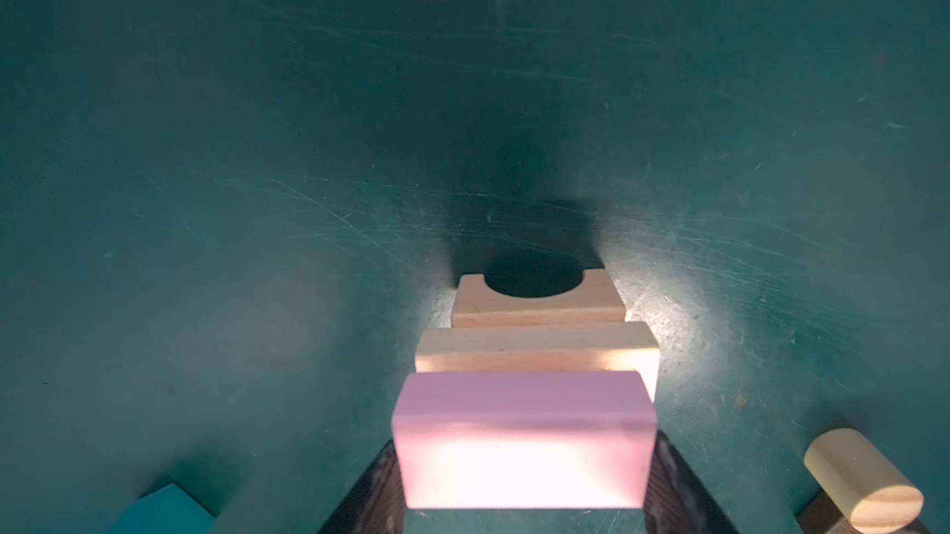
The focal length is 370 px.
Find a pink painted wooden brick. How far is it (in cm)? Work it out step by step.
Pixel: (502, 438)
Opposite edges: (394, 440), (654, 439)
Size in pixels = √((654 − 394)² + (440 − 439)²) = 260 px
Physical size ≈ 5.7 cm
Distance = focal length × physical size ÷ size in pixels = 370 × 5.7 ÷ 260 = 8.1 cm
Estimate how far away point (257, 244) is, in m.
0.142
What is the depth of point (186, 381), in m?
0.165
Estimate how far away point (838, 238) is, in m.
0.146
